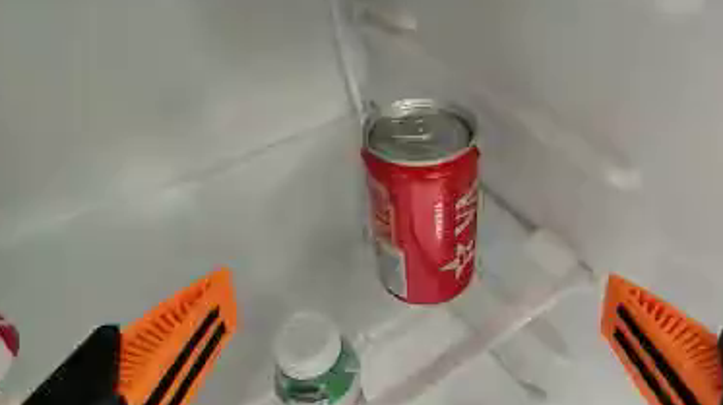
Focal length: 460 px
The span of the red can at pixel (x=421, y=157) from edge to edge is 51mm.
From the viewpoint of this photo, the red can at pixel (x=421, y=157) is 199mm away.
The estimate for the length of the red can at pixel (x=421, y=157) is 109mm.
